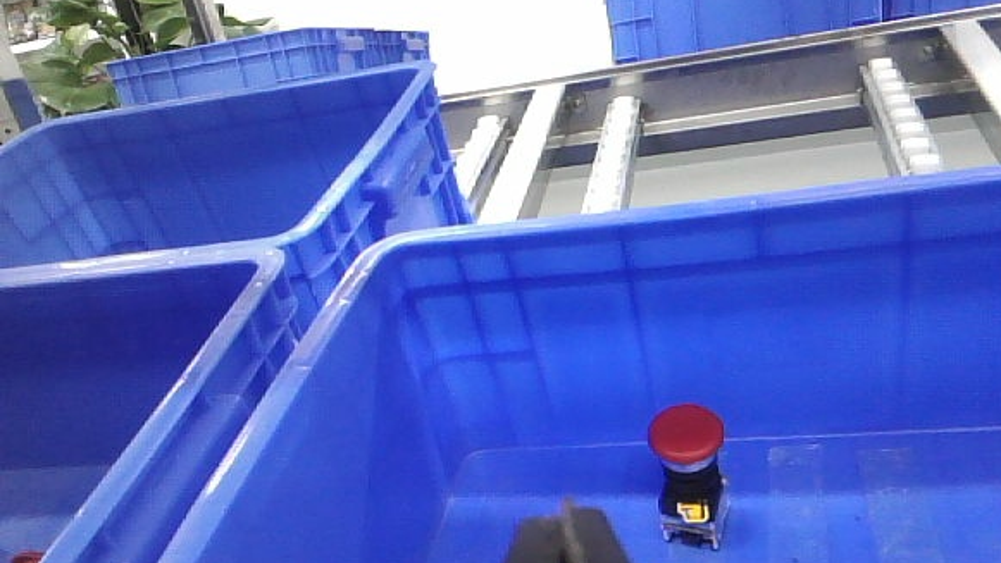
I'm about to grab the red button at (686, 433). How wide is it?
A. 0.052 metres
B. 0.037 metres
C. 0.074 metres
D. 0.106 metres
B. 0.037 metres
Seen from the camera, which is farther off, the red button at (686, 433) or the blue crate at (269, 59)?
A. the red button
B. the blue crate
B. the blue crate
